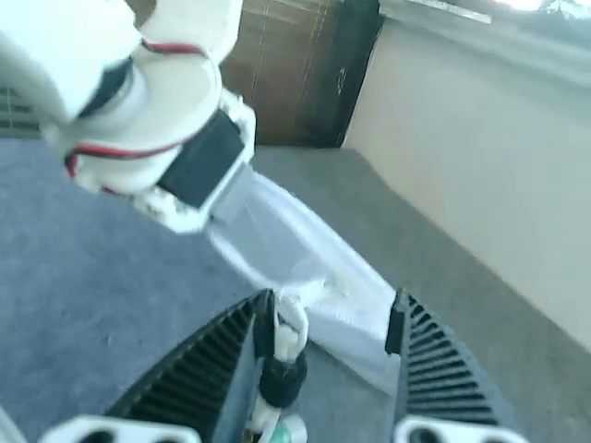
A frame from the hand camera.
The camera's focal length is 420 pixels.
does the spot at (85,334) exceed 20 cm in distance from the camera Yes.
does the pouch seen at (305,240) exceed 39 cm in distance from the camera No.
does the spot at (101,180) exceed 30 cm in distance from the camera No.
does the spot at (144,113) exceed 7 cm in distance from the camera Yes.
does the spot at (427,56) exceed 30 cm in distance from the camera Yes.
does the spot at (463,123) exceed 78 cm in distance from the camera No.
